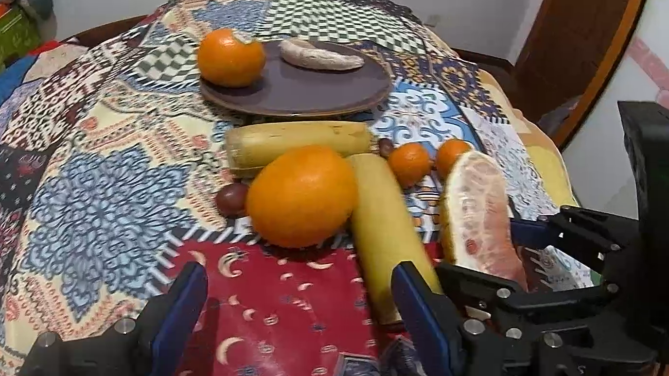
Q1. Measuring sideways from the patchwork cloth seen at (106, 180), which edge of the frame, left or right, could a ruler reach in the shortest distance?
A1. Left

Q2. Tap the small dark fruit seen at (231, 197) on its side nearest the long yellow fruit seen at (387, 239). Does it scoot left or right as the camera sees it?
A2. Left

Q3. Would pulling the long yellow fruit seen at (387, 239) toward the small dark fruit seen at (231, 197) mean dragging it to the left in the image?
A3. Yes

